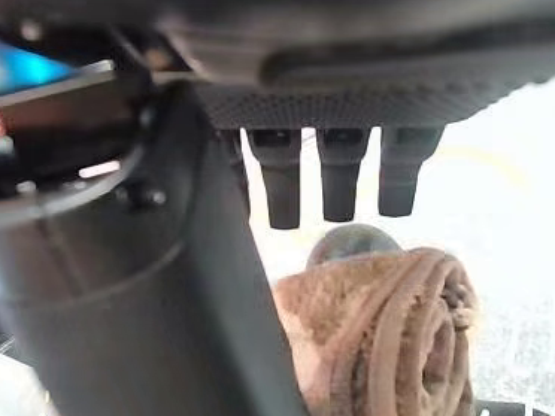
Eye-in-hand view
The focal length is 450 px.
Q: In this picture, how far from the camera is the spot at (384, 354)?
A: It's roughly 3.9 inches from the lens.
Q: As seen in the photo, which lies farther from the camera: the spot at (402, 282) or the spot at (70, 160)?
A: It would be the spot at (402, 282).
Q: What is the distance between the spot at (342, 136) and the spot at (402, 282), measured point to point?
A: Roughly 1.5 inches in a straight line.
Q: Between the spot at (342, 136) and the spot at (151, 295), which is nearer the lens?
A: The spot at (151, 295), by the look of it.
